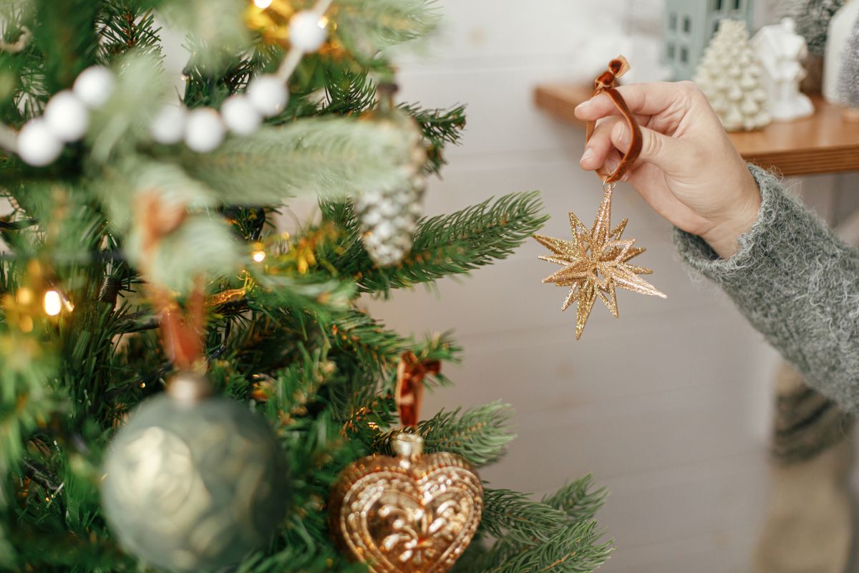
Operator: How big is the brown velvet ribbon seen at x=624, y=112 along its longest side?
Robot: 0.077m
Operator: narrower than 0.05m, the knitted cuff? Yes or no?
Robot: no
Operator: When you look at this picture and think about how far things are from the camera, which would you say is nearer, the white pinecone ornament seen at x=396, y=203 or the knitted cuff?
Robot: the white pinecone ornament
